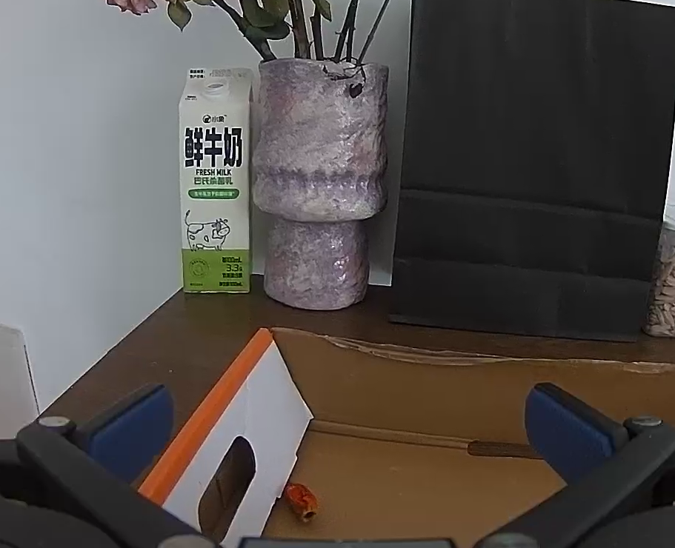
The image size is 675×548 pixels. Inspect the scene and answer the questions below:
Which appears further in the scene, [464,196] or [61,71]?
[61,71]

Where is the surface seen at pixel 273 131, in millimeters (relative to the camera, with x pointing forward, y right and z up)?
(497, -60, 131)

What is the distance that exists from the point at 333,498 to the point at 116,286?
0.53 meters

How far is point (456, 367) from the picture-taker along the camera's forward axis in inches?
12.79

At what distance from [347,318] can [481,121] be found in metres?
0.23

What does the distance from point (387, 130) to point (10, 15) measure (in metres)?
0.56

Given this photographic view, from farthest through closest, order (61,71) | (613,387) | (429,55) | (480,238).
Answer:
1. (61,71)
2. (480,238)
3. (429,55)
4. (613,387)

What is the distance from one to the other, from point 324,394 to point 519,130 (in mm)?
291

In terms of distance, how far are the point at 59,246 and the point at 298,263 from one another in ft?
1.30

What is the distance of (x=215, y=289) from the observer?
0.58 m

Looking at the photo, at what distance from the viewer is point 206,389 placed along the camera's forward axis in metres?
0.41

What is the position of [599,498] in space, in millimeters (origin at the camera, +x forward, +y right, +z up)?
(70, 38, -33)

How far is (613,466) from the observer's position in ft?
0.26

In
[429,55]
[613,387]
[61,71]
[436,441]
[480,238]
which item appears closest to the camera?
[613,387]

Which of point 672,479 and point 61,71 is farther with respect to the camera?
point 61,71

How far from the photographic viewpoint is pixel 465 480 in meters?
0.31

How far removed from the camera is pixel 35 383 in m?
0.81

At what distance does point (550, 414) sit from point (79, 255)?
0.72 m

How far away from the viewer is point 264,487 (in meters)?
0.28

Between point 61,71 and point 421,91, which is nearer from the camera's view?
point 421,91

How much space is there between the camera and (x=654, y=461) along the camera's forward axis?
3.06 inches

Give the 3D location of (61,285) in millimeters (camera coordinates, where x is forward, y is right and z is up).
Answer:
(734, -400, -20)

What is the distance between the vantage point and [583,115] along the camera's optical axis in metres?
0.45
